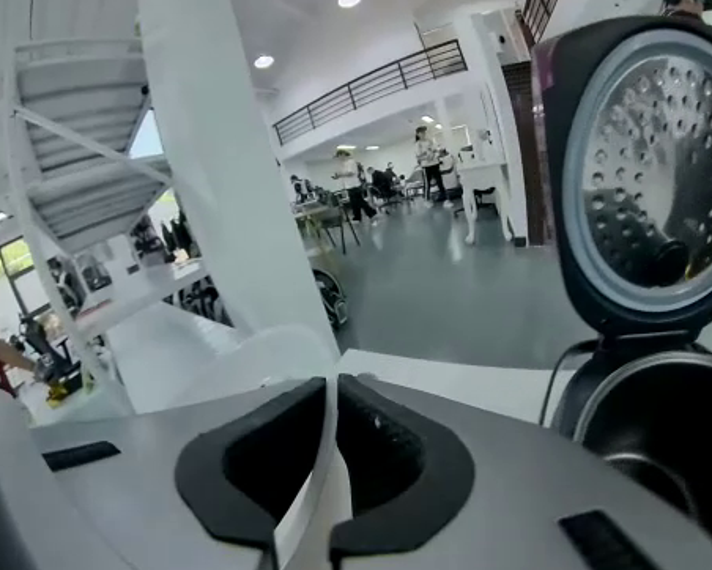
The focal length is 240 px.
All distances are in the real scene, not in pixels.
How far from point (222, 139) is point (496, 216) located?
314.4 centimetres

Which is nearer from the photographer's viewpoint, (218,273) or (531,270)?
(218,273)

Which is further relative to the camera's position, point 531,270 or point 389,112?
point 389,112

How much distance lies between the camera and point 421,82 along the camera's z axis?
159.84 inches

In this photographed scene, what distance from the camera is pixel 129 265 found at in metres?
3.09

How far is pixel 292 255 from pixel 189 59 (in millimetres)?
655

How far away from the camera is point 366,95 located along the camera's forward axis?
4.59m

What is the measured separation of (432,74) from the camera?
3957 millimetres

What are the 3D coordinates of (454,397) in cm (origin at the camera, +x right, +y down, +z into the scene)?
(17.8, 20.4, 40.1)

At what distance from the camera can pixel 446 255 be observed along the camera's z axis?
7.469 feet

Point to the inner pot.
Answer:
[670,433]

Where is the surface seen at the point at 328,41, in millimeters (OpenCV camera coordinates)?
(-516, -5744, 3920)

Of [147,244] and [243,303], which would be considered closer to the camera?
[243,303]

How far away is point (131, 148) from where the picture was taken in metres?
0.95

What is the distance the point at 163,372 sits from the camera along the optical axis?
880 mm

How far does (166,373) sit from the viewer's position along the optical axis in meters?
0.87

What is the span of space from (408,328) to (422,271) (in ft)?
2.54

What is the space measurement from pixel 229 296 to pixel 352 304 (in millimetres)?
1365
